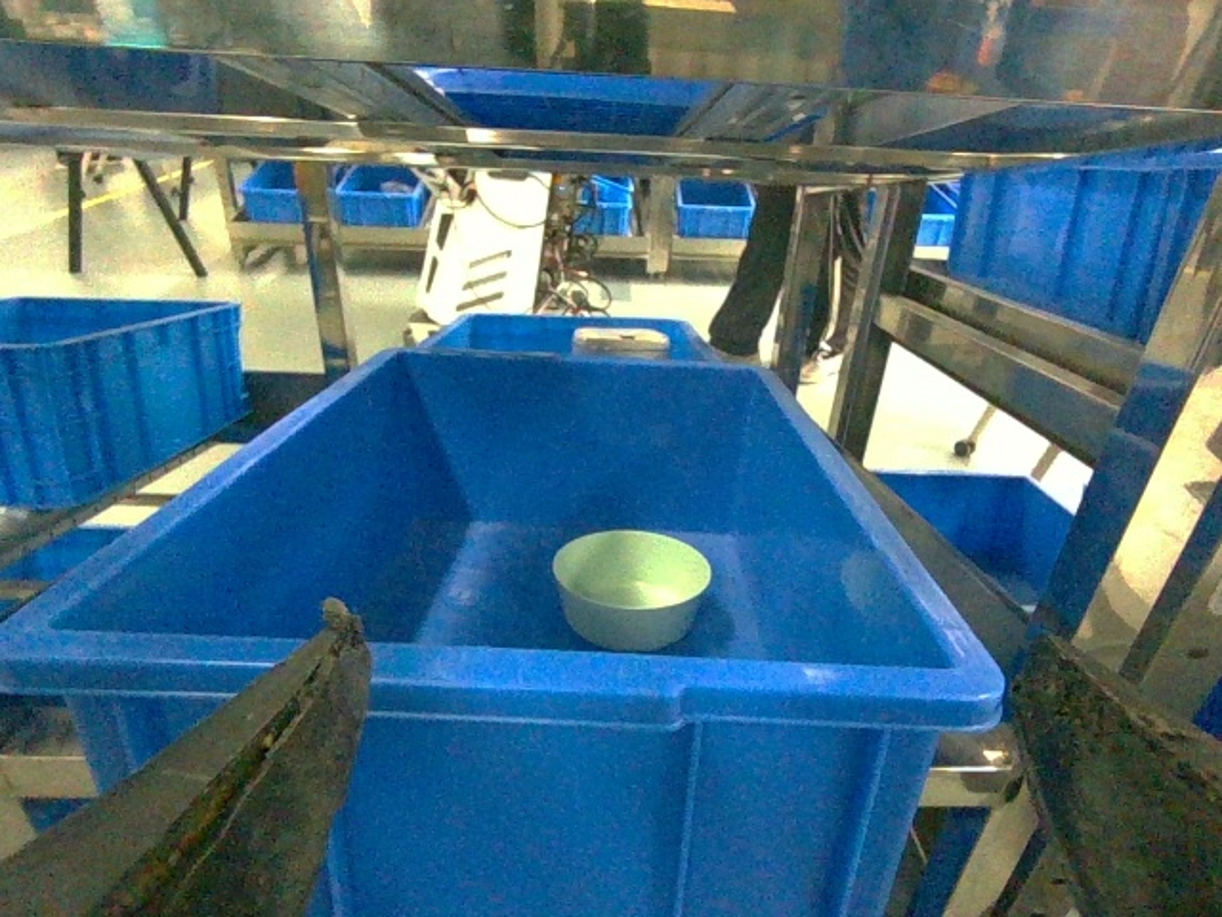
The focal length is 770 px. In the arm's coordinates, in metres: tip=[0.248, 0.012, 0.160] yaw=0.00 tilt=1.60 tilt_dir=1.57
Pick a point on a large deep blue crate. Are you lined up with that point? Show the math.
Large deep blue crate: pixel (499, 673)
Spot straight below the gripper: below the picture
Gap right in the picture ≈ -0.049 m
Gap up in the picture ≈ 0.112 m
Picture right, in the arm's axes = (cos(yaw), sin(yaw)) = (cos(0.00), sin(0.00)) = (1.000, 0.000)
Picture up, in the arm's axes = (-sin(yaw), cos(yaw)) = (0.000, 1.000)
Move = gap right × picture right + gap up × picture up = -0.049 × (1.000, 0.000) + 0.112 × (0.000, 1.000) = (-0.049, 0.112) m
New position = tip + move = (0.248, 0.012) + (-0.049, 0.112) = (0.199, 0.124) m
Length of the move = √((-0.049)² + 0.112²) = 0.122 m
Lined up (within 0.02 m)? 0.122 ≥ 0.02, so no
